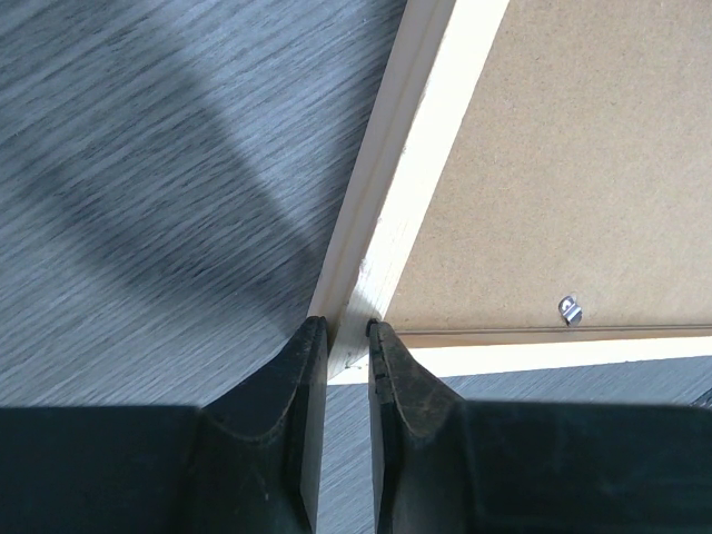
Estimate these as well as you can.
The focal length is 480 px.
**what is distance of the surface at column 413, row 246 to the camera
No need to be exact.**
15 centimeters

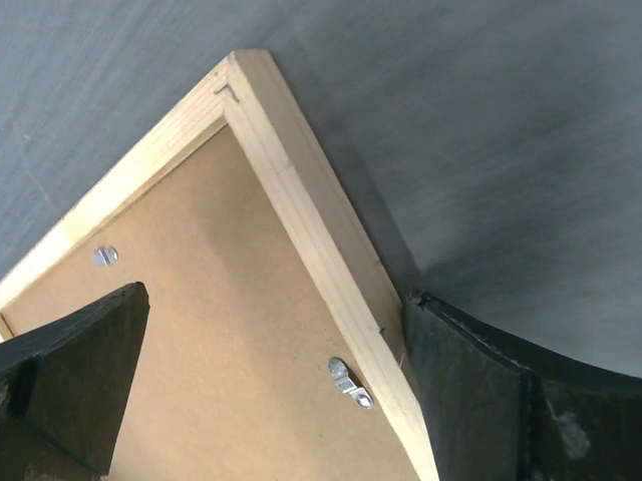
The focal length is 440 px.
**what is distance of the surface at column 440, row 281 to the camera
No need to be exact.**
15 centimeters

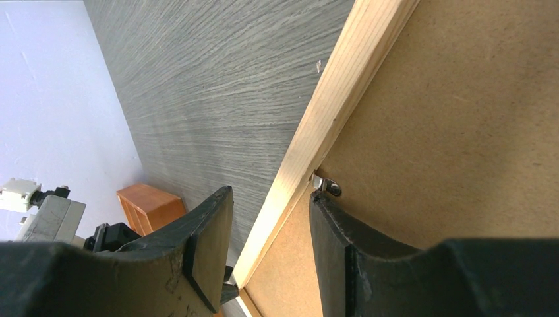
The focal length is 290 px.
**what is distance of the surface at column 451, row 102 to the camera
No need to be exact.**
9 centimeters

